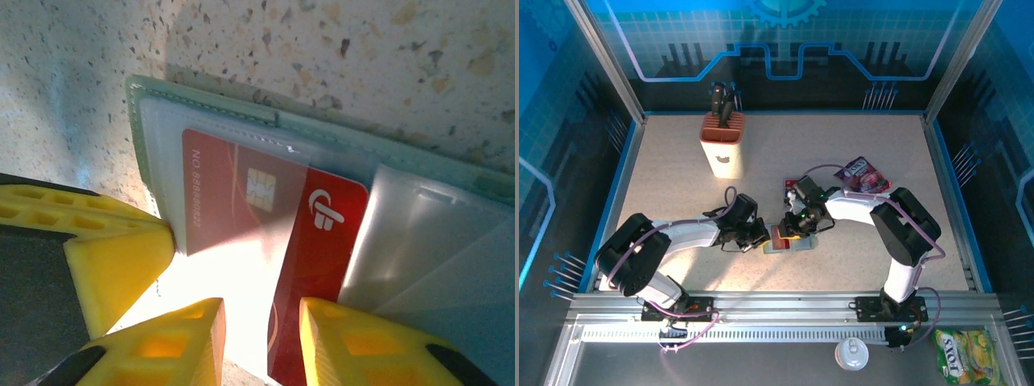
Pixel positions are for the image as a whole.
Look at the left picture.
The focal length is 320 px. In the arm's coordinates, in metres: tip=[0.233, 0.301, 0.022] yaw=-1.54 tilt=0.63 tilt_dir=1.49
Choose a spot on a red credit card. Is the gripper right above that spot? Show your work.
Red credit card: pixel (322, 233)
Going straight down, the gripper lands at: (275, 301)
Offset right in the picture ~ 0.015 m
Offset up in the picture ~ 0.030 m
Picture right, in the arm's axes = (cos(yaw), sin(yaw)) = (cos(-1.54), sin(-1.54)) = (0.031, -1.000)
Picture up, in the arm's axes = (-sin(yaw), cos(yaw)) = (1.000, 0.031)
Move = offset right * picture right + offset up * picture up = 0.015 * (0.031, -1.000) + 0.030 * (1.000, 0.031) = (0.030, -0.014) m
Goal = tip + move = (0.233, 0.301) + (0.030, -0.014) = (0.263, 0.287) m
Distance to move = sqrt(0.030**2 + (-0.014)**2) = 0.033 m
Lined up (within 0.02 m)? 0.033 >= 0.02, so no
